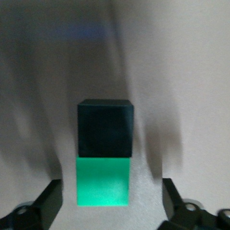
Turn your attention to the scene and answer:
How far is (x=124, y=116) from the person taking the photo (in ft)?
0.388

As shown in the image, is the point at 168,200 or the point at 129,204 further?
the point at 129,204

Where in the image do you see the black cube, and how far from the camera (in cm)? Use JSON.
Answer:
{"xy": [105, 127], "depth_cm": 11.9}

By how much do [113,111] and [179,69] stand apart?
7.0cm

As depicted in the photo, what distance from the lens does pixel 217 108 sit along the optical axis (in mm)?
151

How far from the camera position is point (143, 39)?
14.4 centimetres

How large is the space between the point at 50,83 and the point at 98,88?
37 millimetres

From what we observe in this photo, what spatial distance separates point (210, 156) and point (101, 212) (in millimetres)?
107

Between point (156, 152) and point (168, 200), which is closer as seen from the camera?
point (168, 200)

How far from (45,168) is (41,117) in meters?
0.043

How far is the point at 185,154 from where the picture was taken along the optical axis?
15.6 centimetres

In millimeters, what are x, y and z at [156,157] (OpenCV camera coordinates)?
(35, 36, 156)

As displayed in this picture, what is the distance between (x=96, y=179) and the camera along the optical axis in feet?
0.413

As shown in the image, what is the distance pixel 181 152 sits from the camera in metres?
0.155

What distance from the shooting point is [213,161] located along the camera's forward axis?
15.6 cm

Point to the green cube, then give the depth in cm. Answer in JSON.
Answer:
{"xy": [102, 182], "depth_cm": 12.6}

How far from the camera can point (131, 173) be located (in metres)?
0.157

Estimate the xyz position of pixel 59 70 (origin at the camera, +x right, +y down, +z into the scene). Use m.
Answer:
(-0.043, -0.035, 0.147)
